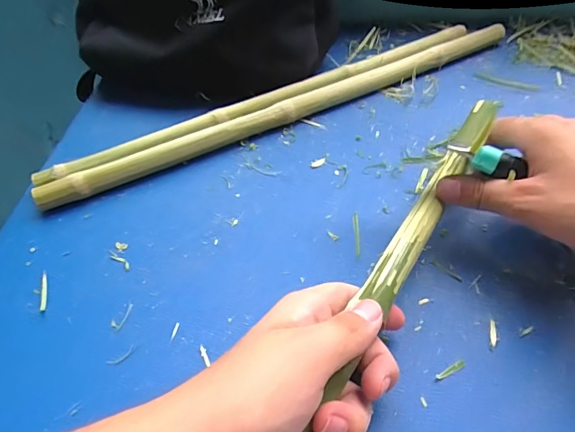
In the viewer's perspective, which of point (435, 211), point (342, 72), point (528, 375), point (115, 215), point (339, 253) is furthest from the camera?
point (342, 72)

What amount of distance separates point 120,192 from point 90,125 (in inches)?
4.86

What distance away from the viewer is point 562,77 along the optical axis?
435 millimetres

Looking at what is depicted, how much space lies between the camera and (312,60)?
437 millimetres

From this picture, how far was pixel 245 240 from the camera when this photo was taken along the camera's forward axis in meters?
0.322

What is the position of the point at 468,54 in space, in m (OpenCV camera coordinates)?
(0.204, -0.183, 0.469)

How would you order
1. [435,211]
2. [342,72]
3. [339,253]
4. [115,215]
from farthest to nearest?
[342,72]
[115,215]
[339,253]
[435,211]

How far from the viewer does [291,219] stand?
13.10 inches

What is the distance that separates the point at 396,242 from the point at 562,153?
106 millimetres

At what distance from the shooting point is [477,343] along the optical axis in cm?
25.8

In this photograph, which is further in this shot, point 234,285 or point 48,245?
point 48,245

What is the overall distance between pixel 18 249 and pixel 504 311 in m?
0.359

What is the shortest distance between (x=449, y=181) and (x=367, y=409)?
0.156 metres

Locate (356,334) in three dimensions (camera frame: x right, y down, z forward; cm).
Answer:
(3.3, 5.7, 20.0)

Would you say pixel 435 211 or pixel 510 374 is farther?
pixel 435 211

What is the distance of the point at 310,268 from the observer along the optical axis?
0.985ft

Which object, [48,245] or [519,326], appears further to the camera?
[48,245]

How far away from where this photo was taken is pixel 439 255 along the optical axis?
0.988 ft

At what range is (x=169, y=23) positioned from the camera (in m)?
0.433

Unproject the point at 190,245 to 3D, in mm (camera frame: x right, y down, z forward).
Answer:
(-75, 23, 321)

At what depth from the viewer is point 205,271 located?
30.5 cm

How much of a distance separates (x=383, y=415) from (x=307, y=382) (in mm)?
90

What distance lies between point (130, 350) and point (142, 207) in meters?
0.126
